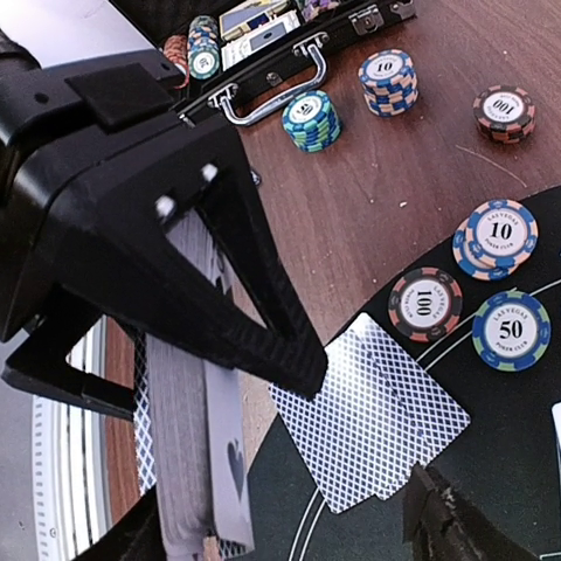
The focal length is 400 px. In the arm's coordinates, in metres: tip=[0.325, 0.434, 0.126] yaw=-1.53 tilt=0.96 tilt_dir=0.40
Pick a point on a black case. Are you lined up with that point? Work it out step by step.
Black case: pixel (348, 23)
Where the gripper would land if lowered straight down: (301, 489)
Error right in the image ≈ 0.015 m
Error up in the image ≈ 0.337 m
Image right, in the arm's axes = (cos(yaw), sin(yaw)) = (cos(-1.53), sin(-1.53)) = (0.041, -0.999)
Image up, in the arm's axes = (-sin(yaw), cos(yaw)) = (0.999, 0.041)
Move = error right · image right + error up · image up = 0.015 · (0.041, -0.999) + 0.337 · (0.999, 0.041) = (0.337, -0.001) m
Goal = tip + move = (0.325, 0.434) + (0.337, -0.001) = (0.662, 0.433) m
Distance to move = √(0.337² + (-0.001)²) = 0.337 m
Lined up (within 0.02 m)? 0.337 ≥ 0.02, so no
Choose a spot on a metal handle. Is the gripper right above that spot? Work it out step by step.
Metal handle: pixel (309, 47)
Where the gripper would land if lowered straight down: (301, 489)
Error right in the image ≈ -0.025 m (measured parallel to the ground, though from here the point appears right of the landing spot)
Error up in the image ≈ 0.322 m
Image right, in the arm's axes = (cos(yaw), sin(yaw)) = (cos(-1.53), sin(-1.53)) = (0.041, -0.999)
Image up, in the arm's axes = (-sin(yaw), cos(yaw)) = (0.999, 0.041)
Move = error right · image right + error up · image up = -0.025 · (0.041, -0.999) + 0.322 · (0.999, 0.041) = (0.321, 0.038) m
Goal = tip + move = (0.325, 0.434) + (0.321, 0.038) = (0.646, 0.472) m
Distance to move = √(0.321² + 0.038²) = 0.323 m
Lined up (within 0.02 m)? 0.323 ≥ 0.02, so no
